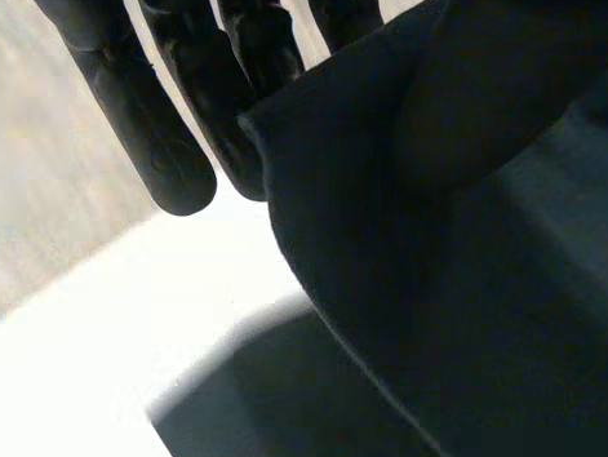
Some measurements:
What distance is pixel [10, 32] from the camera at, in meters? 0.485 meters
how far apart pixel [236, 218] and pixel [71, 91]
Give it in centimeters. 22.1 centimeters
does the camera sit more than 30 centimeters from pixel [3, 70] Yes
